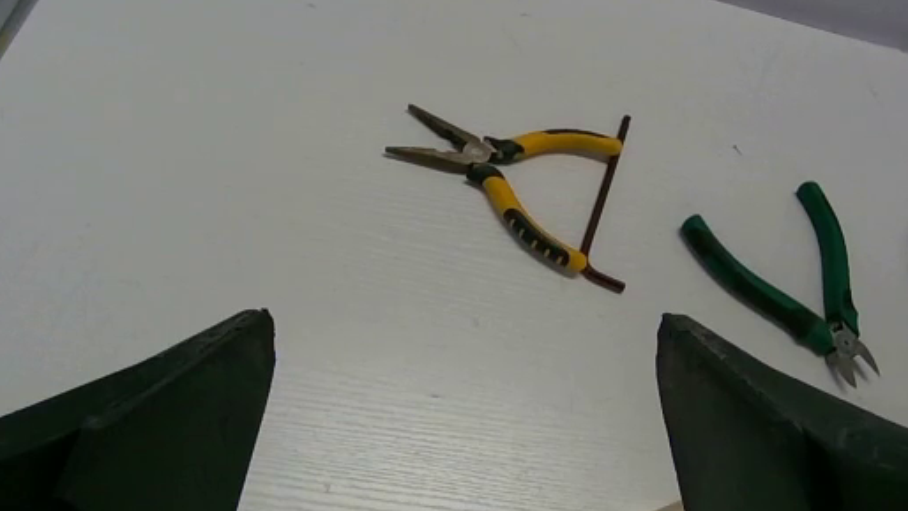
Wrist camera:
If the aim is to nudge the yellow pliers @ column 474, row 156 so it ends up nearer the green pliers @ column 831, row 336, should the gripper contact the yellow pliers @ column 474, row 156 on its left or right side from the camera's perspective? left
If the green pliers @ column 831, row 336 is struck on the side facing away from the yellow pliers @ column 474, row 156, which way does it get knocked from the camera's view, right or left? left
